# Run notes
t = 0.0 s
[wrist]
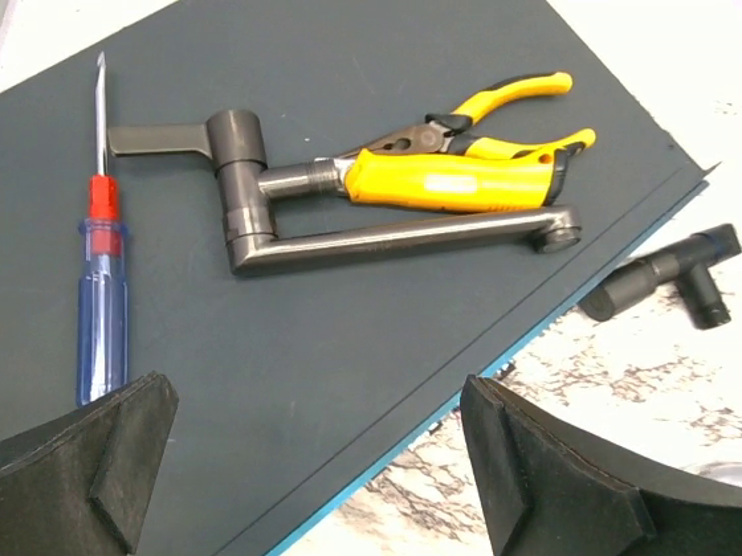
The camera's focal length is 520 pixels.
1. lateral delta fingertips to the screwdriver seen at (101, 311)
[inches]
left 4.3 inches
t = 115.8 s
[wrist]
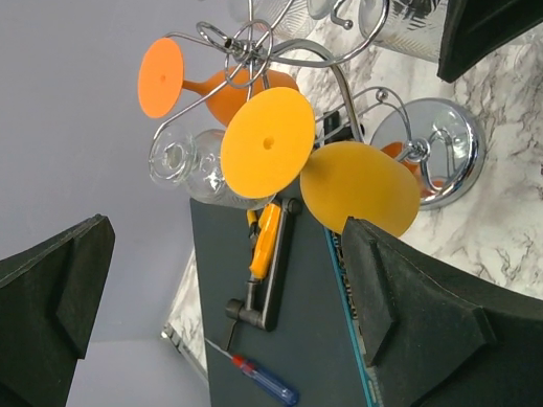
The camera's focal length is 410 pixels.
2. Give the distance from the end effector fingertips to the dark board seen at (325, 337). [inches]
17.5 inches
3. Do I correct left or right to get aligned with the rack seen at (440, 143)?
right
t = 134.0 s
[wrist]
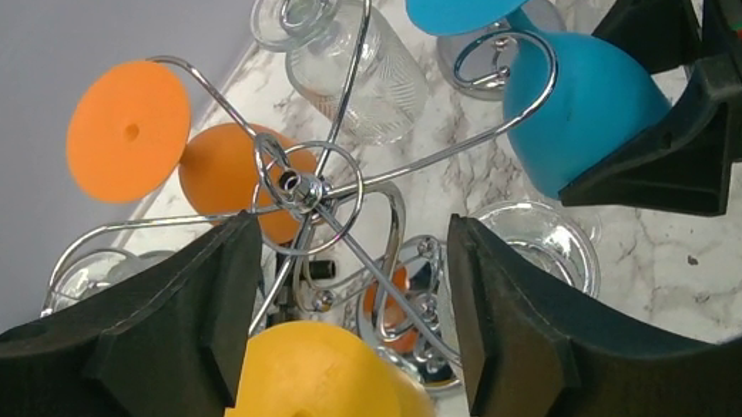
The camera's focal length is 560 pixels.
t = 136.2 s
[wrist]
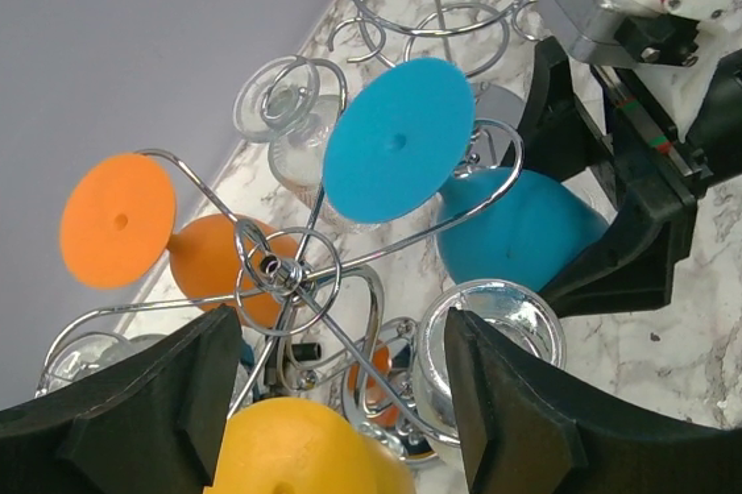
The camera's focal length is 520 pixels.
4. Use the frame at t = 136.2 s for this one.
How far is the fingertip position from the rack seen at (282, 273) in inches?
4.0 inches
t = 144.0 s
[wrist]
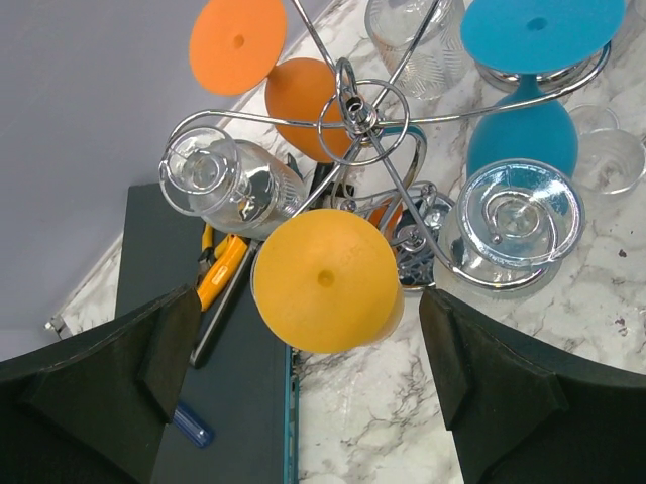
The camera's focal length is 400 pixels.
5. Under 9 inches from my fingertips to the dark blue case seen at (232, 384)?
no
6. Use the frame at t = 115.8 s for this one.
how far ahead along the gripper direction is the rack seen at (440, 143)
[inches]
10.9 inches
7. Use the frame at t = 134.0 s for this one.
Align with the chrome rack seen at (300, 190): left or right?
left
